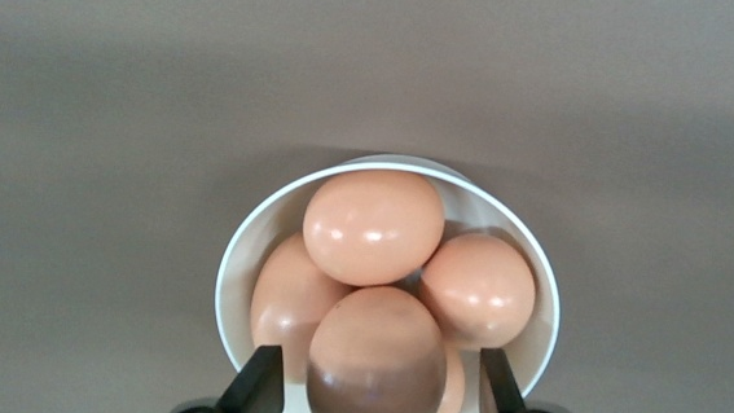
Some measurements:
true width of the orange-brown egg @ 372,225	1.9 in
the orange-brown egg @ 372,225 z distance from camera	6.4 in
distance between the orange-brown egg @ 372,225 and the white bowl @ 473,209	2.0 in
